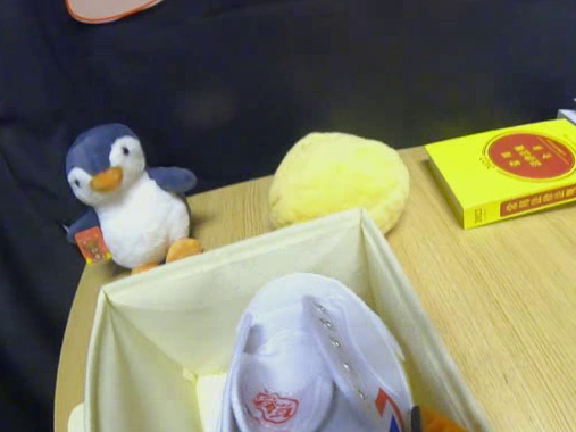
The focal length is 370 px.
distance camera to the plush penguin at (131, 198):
46 centimeters
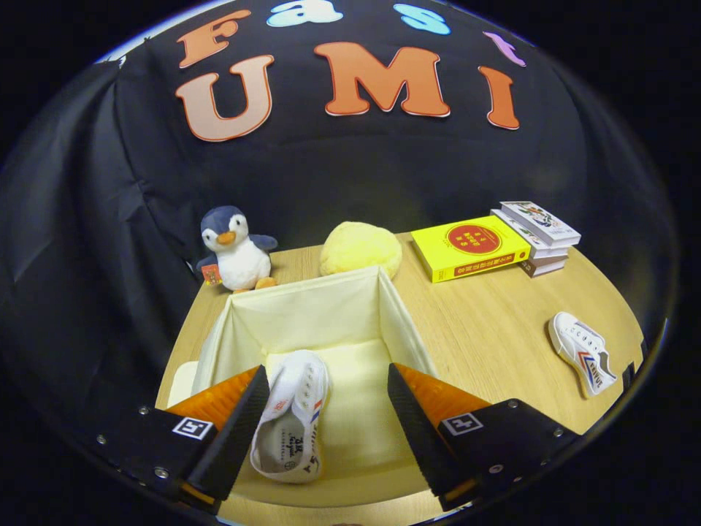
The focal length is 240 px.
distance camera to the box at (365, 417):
25 centimeters
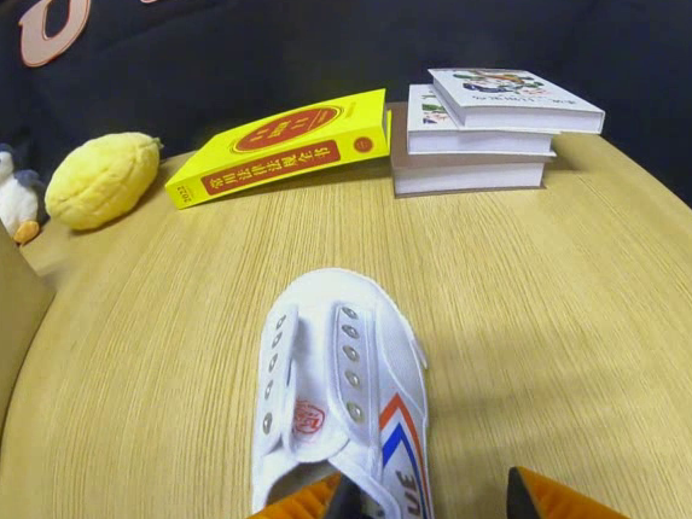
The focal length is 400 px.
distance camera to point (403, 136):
42 centimeters
